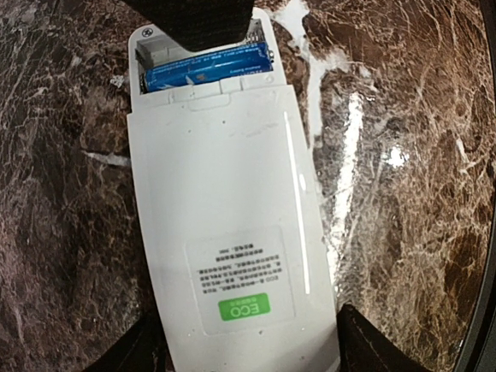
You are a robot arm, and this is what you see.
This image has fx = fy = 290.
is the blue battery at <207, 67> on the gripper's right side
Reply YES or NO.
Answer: NO
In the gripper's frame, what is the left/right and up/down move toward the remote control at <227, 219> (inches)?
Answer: left: 0.3 and up: 1.6
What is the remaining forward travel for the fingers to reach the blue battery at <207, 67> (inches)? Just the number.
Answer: 1.3
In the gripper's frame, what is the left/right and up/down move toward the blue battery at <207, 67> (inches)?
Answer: left: 0.6 and up: 3.1
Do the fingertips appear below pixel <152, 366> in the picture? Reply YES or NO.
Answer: NO
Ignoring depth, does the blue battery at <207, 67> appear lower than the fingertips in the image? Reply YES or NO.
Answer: NO
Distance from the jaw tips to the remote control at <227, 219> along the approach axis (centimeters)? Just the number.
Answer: 0.7
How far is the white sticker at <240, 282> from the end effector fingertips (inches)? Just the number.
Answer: 0.9
